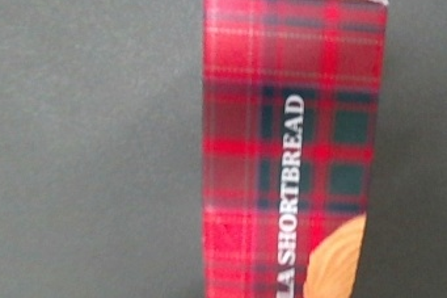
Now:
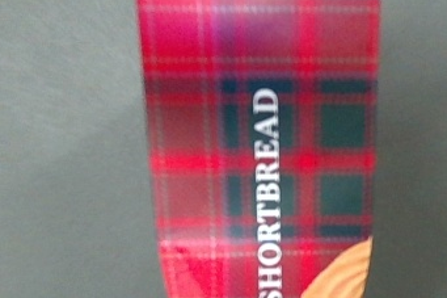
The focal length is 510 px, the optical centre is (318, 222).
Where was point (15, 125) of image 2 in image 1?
[21, 113]
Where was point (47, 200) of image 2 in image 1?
[54, 193]
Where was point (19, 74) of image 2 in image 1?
[25, 59]
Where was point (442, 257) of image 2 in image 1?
out of view
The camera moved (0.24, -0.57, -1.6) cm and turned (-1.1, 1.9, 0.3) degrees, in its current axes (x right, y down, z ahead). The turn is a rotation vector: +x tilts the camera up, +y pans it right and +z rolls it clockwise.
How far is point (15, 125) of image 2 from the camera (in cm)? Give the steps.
Match in image 1: (21, 113)
Lens distortion: small
Without the rotation = (21, 113) rotated by (1.1, -1.9, -0.3) degrees = (-4, 102)
Disparity in y = 102 - 125 = -23 px
Pixels from centre = 102 - 222 = -120 px
Depth = (focal length * move down - pixels from centre * move ahead) / disparity = (510 * (-0.57) - (-120) * (-1.6)) / (-23) = (-290.7 - 192) / (-23) = -482.7 / (-23) = 21.0 cm
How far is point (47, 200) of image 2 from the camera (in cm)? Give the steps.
Match in image 1: (54, 193)
Lens distortion: small
Without the rotation = (54, 193) rotated by (1.1, -1.9, -0.3) degrees = (32, 184)
Disparity in y = 184 - 200 = -16 px
Pixels from centre = 184 - 222 = -38 px
Depth = (focal length * move down - pixels from centre * move ahead) / disparity = (510 * (-0.57) - (-38) * (-1.6)) / (-16) = (-290.7 - 60.8) / (-16) = -351.5 / (-16) = 22.0 cm
